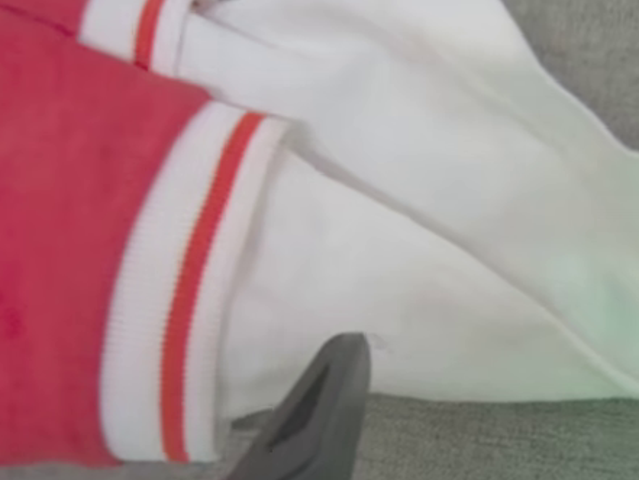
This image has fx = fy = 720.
Pick the farther one: point column 332, row 409 or point column 94, row 118.
[A] point column 332, row 409 [B] point column 94, row 118
B
How far is it from point column 483, row 237 over to point column 397, row 403?
[A] 2.0 cm [B] 4.2 cm [C] 1.0 cm
B
What depth would a depth sensor at the camera report for point column 120, row 474?
[A] 8.3 cm [B] 16.0 cm
B
